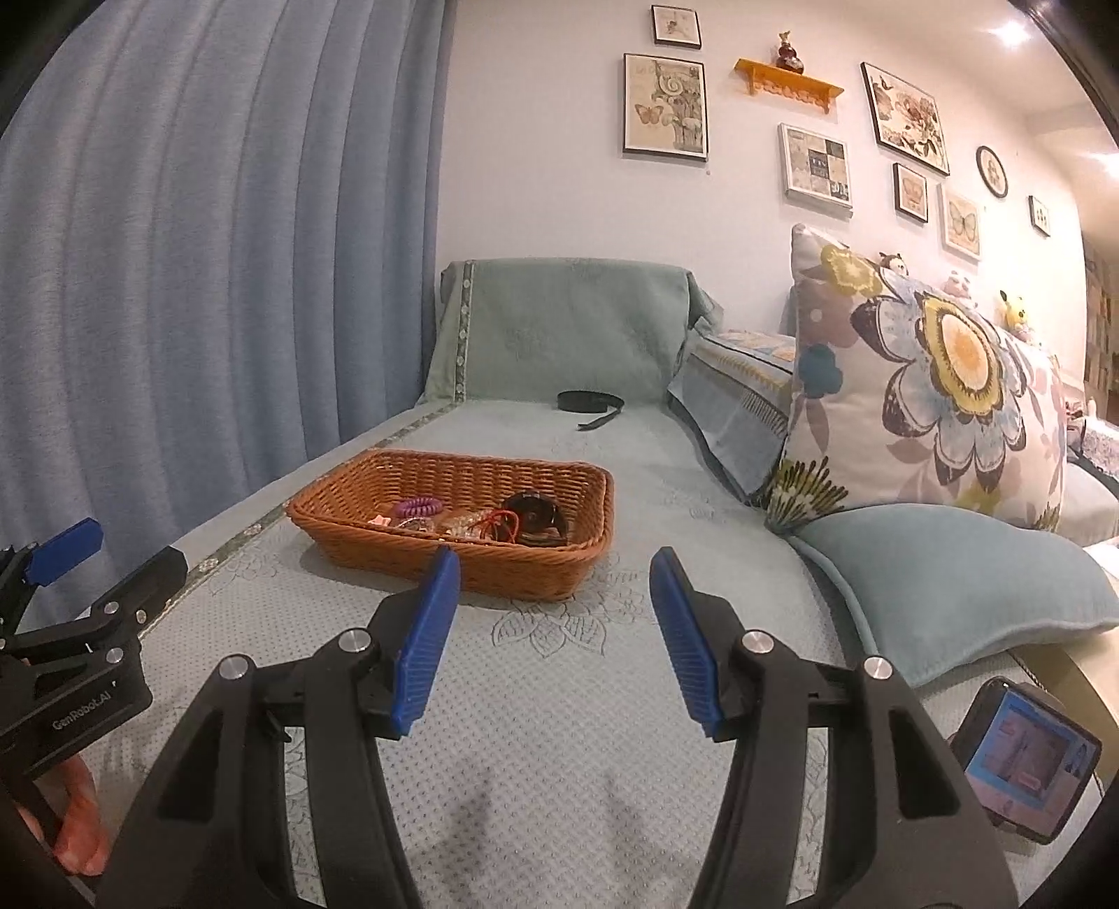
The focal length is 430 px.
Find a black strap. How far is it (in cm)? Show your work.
Pixel: (577, 402)
Endpoints: (560, 410), (621, 410)
Size in the image = 621 - 560 = 61 px
True size ≈ 16.3 cm
Depth = focal length · true size / size in the image = 430 · 16.3 / 61 = 114.9 cm
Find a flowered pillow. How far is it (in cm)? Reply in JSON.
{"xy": [915, 399], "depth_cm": 36.1}
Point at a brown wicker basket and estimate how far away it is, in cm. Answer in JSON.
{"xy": [542, 575], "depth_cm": 31.4}
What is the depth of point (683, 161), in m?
1.205
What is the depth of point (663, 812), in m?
0.159
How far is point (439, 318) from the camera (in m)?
1.302
